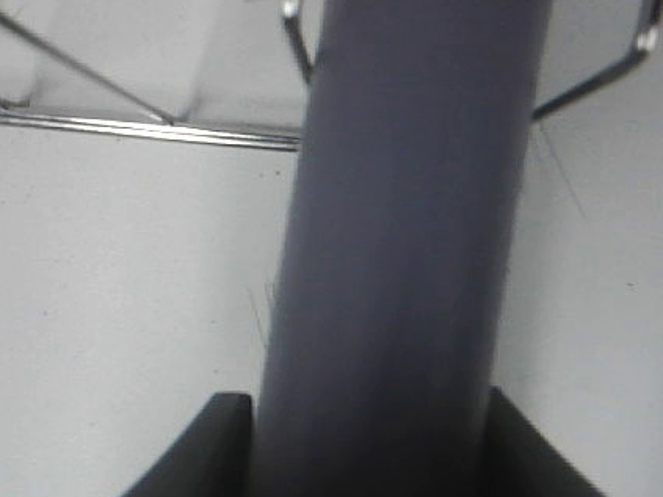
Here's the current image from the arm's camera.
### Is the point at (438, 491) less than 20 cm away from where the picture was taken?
Yep

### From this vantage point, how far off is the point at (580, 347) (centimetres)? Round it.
It's about 20 cm away.

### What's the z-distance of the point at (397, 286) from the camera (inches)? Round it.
It's 4 in away.

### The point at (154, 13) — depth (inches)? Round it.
It's 8 in away.

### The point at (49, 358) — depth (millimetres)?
I'd say 209 mm.

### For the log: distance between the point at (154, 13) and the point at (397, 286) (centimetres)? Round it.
14 cm

